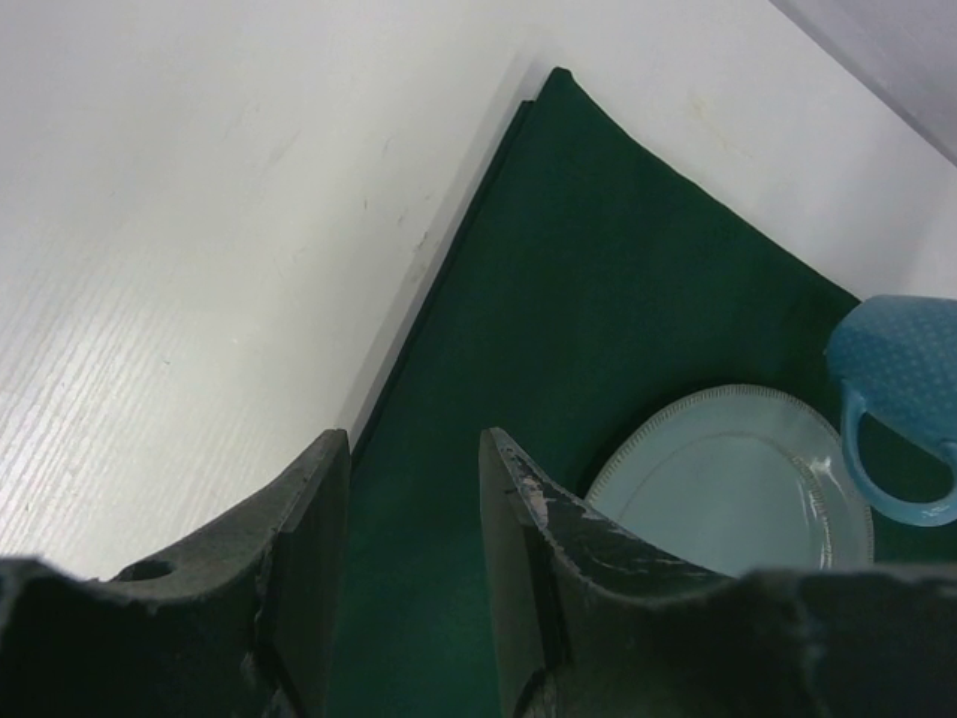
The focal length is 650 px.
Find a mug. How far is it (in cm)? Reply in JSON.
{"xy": [936, 359], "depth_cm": 28.8}
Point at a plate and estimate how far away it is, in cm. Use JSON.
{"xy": [725, 482], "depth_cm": 37.6}
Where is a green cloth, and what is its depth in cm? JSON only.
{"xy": [619, 299], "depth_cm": 35.7}
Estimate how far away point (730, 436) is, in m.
0.37
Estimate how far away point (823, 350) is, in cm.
40.6
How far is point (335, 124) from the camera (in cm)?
31.0
